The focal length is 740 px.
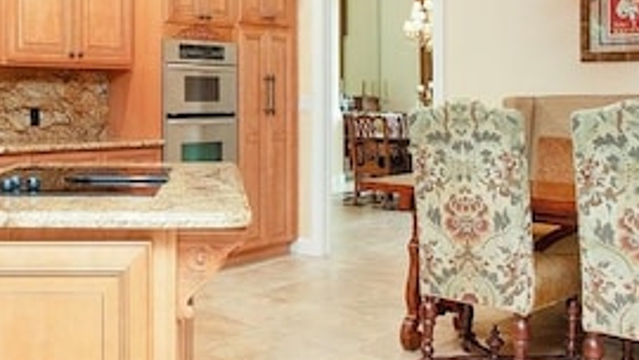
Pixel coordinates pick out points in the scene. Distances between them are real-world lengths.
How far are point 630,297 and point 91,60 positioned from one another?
304 centimetres

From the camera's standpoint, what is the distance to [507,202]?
3.02 meters

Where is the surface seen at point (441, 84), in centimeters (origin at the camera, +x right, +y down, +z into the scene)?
(75, -63, 497)

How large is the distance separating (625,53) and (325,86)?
196 centimetres

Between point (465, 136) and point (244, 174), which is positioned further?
point (244, 174)

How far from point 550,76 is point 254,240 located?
6.92 ft

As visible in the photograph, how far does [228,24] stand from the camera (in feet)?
16.1

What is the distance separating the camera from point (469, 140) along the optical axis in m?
3.03

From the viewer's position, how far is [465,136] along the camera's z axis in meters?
3.03

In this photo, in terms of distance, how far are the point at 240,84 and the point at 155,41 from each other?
74cm

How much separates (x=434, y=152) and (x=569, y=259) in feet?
2.37

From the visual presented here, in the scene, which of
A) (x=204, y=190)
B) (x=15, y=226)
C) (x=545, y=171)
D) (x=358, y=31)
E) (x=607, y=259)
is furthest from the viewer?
(x=358, y=31)

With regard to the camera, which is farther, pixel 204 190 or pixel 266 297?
pixel 266 297

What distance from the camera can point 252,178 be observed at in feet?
16.9

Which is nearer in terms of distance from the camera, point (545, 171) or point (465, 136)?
point (465, 136)

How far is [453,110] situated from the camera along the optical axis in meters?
3.06

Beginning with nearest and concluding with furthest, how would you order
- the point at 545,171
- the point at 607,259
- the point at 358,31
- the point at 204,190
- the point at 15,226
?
1. the point at 15,226
2. the point at 204,190
3. the point at 607,259
4. the point at 545,171
5. the point at 358,31

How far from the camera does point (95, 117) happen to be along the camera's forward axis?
4737 mm

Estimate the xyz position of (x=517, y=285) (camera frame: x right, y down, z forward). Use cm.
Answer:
(72, 39, 308)

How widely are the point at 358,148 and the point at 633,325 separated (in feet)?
19.2

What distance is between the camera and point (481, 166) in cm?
303

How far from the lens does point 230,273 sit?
4.95m

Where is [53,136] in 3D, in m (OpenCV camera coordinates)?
(-1.69, -0.27, 4.47)
